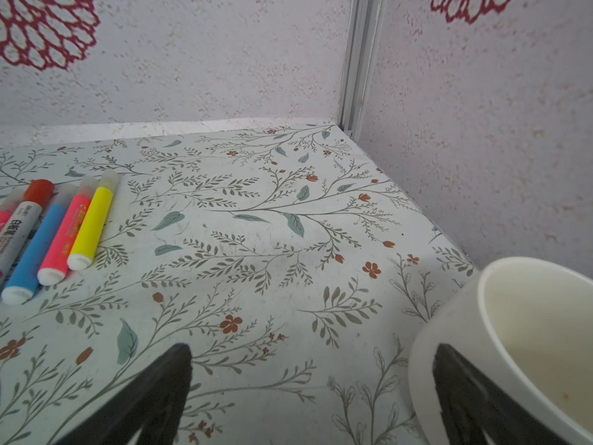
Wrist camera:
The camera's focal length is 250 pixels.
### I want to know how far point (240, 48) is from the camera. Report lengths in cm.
Somewhere near 40.0 centimeters.

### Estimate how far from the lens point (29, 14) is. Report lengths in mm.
325 millimeters or so.

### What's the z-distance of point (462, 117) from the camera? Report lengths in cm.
28.2 centimeters from the camera.

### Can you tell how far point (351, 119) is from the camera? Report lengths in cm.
49.7 centimeters.

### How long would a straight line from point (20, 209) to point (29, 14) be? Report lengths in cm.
25.1 centimeters or so.

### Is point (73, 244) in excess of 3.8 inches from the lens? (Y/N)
Y

